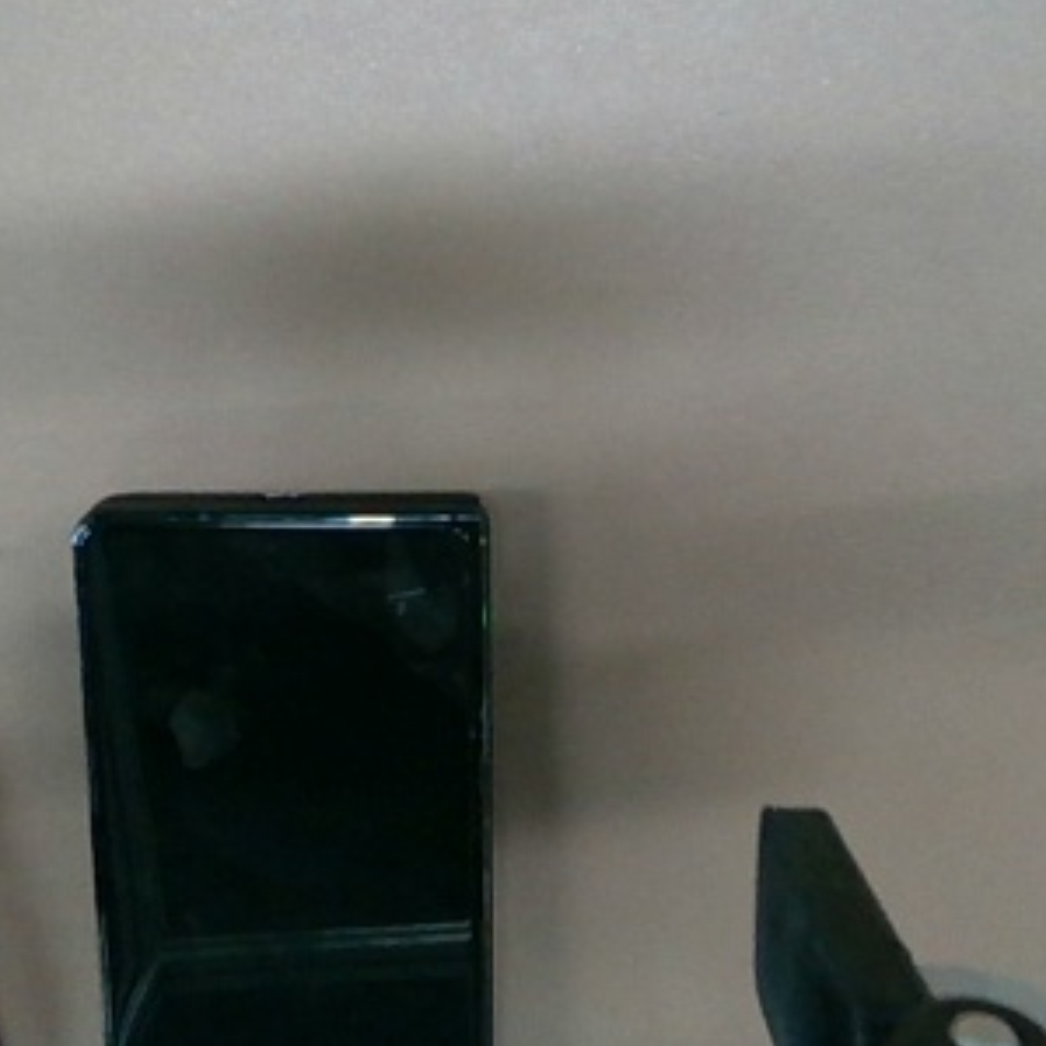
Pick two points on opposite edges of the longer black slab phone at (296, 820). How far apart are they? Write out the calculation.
Actual size ≈ 6.9 cm
Opposite edges: (94, 822), (486, 819)
Size in the image = √((486 − 94)² + (822 − 819)²) = 392 px
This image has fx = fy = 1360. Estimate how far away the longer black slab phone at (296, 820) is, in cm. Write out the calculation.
Distance = focal length × actual size ÷ size in the image = 1360 × 6.9 ÷ 392 = 23.9 cm
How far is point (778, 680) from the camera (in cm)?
24.2
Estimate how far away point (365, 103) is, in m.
0.224
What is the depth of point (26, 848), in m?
0.251
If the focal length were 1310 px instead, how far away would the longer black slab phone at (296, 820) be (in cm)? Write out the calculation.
Distance = focal length × actual size ÷ size in the image = 1310 × 6.9 ÷ 392 = 23.1 cm
